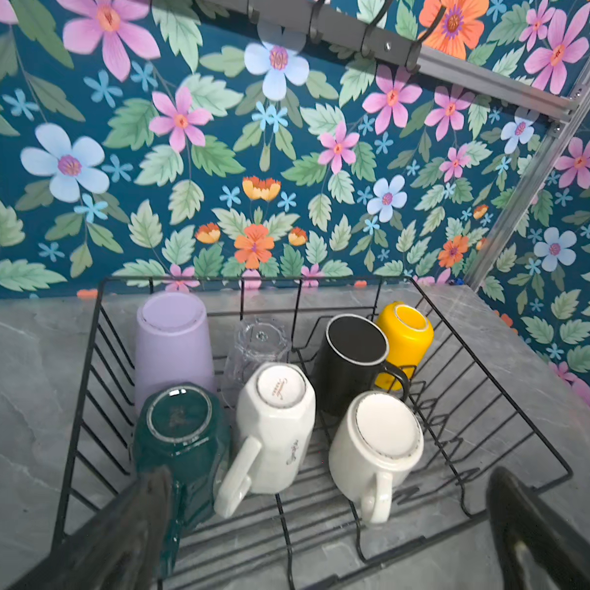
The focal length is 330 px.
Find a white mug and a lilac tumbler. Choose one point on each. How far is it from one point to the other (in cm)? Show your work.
White mug: pixel (376, 449), depth ≈ 31.3 cm
Lilac tumbler: pixel (173, 337), depth ≈ 29.6 cm
Difference in the image plane ≈ 21.1 cm
Depth difference = 31.3 − 29.6 = 1.7 cm
Distance = √(difference in the image plane² + depth difference²) = √(21.1² + 1.7²) = 21.2 cm
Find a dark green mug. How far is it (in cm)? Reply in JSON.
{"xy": [183, 431], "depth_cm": 24.8}
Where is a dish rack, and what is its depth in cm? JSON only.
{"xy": [297, 539], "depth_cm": 33.6}
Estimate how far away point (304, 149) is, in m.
0.53
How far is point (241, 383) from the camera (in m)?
0.37
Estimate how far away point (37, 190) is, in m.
0.42
